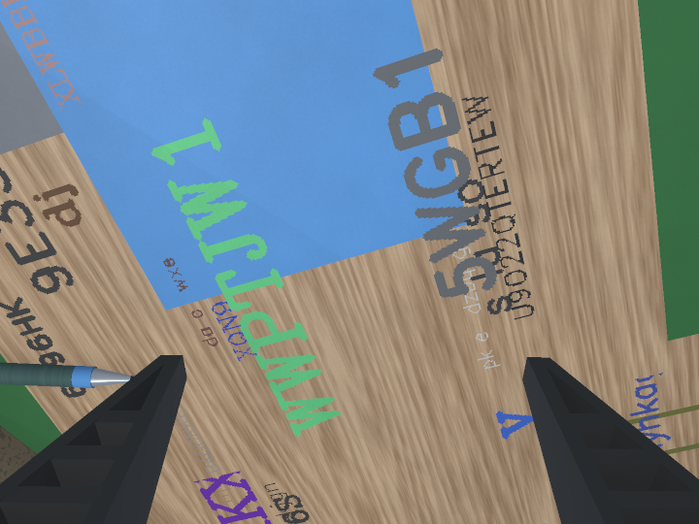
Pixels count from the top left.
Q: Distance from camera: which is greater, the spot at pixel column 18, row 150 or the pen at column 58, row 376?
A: pen at column 58, row 376
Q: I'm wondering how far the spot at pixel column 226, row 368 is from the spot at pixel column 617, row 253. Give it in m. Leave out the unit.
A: 0.171
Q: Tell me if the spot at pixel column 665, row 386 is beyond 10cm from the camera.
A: Yes.
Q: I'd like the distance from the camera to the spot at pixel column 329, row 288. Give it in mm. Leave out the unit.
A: 247
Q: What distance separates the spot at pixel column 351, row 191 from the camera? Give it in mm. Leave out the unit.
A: 226
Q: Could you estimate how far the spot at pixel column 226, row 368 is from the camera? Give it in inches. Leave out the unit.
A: 10.6
